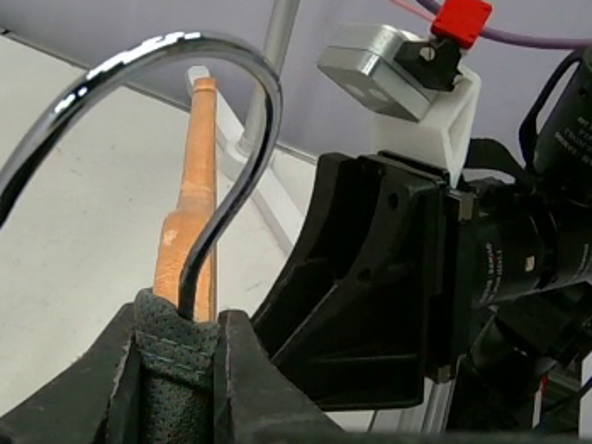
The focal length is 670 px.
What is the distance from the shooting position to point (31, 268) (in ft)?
1.870

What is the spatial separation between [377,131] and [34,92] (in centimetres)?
59.7

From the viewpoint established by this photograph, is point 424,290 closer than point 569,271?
Yes

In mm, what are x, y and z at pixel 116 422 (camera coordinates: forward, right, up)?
(82, -23, -26)

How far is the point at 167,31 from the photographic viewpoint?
847 mm

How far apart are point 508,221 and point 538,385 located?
13.41 inches

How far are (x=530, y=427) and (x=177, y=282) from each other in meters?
0.534

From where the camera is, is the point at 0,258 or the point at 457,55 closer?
the point at 457,55

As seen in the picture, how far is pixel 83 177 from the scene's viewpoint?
0.684 meters

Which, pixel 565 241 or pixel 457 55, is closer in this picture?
pixel 457 55

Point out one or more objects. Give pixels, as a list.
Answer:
- hook [56,119]

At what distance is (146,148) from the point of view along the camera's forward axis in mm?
755

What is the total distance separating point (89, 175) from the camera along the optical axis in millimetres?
689

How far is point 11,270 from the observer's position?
562mm

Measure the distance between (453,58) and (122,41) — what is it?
70.0 cm

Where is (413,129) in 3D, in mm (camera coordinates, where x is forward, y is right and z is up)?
(295, 49, 39)

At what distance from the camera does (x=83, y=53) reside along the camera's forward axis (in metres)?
0.915

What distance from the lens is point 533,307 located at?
1.726ft
